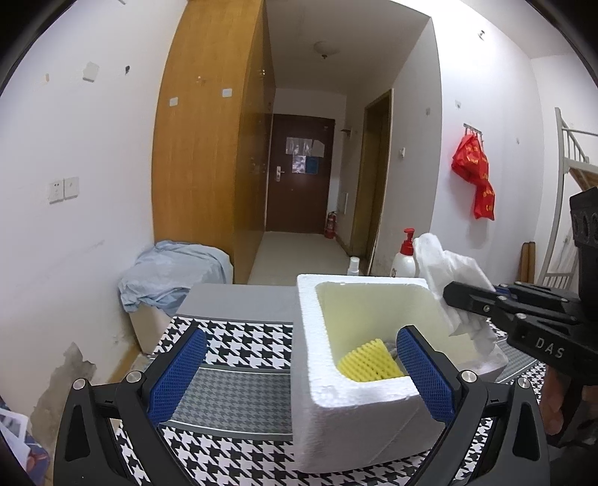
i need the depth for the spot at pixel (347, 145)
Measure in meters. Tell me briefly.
Looks like 3.27 m.
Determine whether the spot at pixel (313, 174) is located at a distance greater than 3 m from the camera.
yep
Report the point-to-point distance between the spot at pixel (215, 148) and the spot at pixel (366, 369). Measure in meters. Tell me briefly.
1.39 m
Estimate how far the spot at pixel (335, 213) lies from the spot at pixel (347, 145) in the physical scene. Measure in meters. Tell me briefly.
It's about 1.19 m.
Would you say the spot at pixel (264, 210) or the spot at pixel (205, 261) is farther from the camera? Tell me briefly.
The spot at pixel (264, 210) is further away.
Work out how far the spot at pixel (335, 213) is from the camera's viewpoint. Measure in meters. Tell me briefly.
3.87 m, roughly.
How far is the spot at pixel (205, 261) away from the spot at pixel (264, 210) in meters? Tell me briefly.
Around 2.62 m, point to point.
